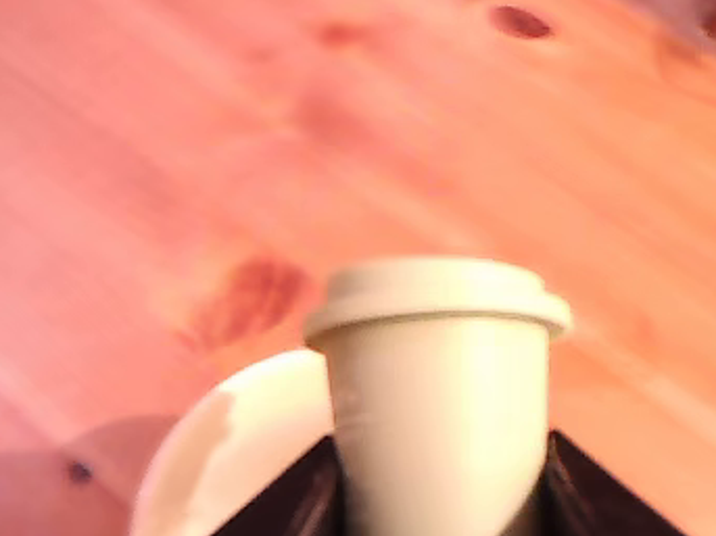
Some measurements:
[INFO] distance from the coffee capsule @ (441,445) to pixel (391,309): 0.7 inches.
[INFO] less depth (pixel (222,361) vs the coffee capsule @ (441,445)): The coffee capsule @ (441,445).
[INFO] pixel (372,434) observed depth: 4.6 inches.
